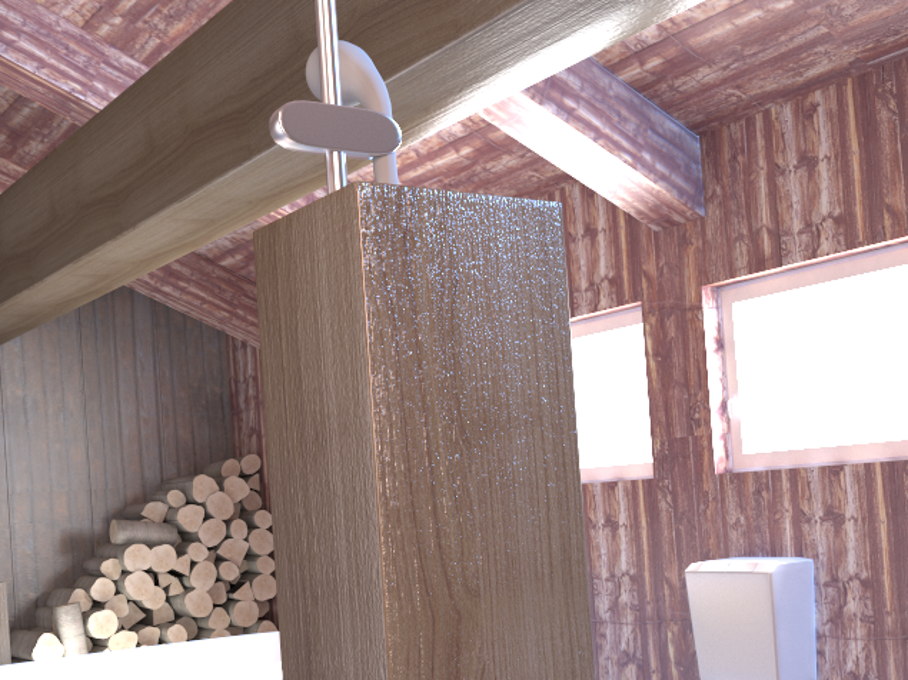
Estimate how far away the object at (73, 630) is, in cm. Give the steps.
Endpoints: (63, 604), (75, 655)
True size: about 24.1 cm
Size in pixels = sqrt((75 - 63)^2 + (655 - 604)^2) = 52 px
Focal length: about 1270 px
Depth = focal length * true size / size in pixels = 1270 * 24.1 / 52 = 588.6 cm
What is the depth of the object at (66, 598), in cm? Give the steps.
Endpoints: (48, 595), (92, 603)
True size: about 21.1 cm
Size in pixels = sqrt((92 - 48)^2 + (603 - 595)^2) = 45 px
Depth = focal length * true size / size in pixels = 1270 * 21.1 / 45 = 595.5 cm
